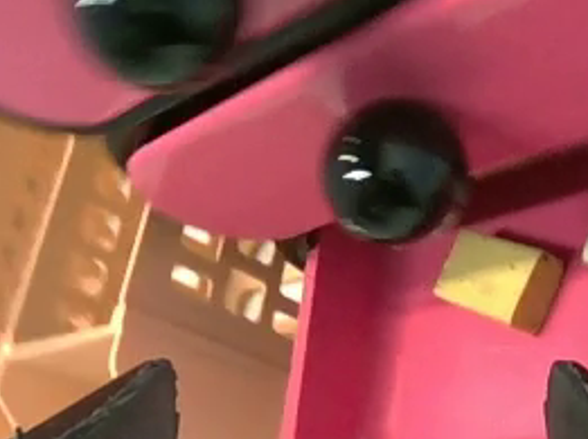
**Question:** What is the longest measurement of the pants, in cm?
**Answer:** no pants visible

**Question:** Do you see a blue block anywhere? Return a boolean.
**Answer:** false

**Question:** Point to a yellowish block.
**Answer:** column 496, row 280

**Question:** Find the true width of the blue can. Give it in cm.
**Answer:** not in view

